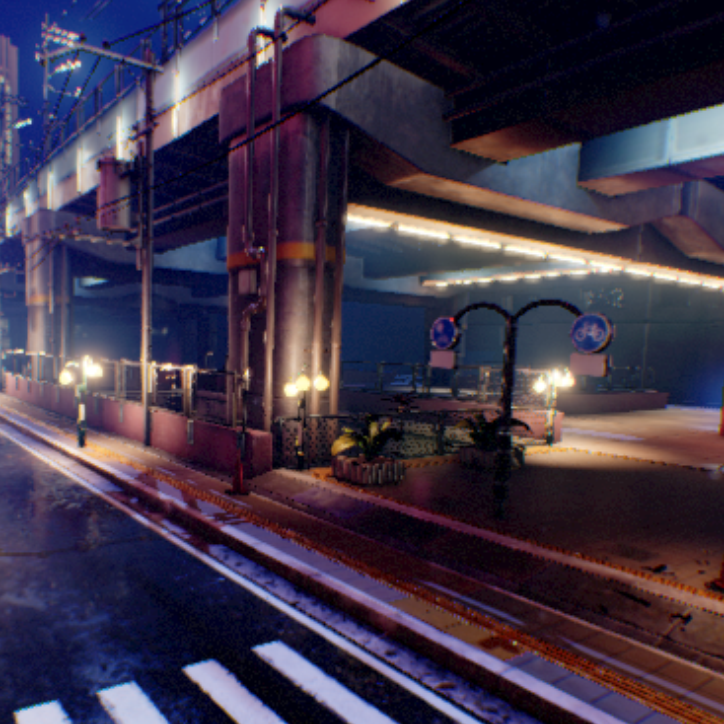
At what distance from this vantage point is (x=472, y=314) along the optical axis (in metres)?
63.7

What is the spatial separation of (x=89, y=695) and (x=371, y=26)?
43.2 feet

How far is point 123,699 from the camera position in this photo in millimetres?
4849

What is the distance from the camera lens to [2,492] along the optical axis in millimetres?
11396

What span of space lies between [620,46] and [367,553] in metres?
10.9

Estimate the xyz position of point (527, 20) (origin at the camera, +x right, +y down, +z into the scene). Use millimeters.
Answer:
(3176, -6759, 13876)

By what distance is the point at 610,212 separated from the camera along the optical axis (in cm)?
2133

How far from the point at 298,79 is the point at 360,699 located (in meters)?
12.4

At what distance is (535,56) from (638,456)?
10402mm

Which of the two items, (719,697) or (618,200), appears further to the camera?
(618,200)

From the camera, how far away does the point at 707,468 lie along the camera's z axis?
16.6 metres

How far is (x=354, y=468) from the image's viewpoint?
12116mm

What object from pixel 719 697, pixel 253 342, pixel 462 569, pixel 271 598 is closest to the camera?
pixel 719 697

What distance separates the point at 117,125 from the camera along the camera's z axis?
2419cm

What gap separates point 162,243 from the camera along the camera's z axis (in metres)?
31.2

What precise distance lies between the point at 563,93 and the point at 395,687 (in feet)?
41.5

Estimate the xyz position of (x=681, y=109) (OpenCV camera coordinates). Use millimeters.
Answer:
(6298, -5005, 14246)

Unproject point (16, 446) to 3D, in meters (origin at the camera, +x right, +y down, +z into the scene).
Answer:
(-9.74, 2.39, 16.49)

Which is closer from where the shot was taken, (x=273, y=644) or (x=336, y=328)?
(x=273, y=644)

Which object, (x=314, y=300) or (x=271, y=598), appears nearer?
(x=271, y=598)

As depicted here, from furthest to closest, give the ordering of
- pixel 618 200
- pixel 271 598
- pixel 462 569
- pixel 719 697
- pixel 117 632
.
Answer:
pixel 618 200
pixel 462 569
pixel 271 598
pixel 117 632
pixel 719 697

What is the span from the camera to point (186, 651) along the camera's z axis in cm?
575

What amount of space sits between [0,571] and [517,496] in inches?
347
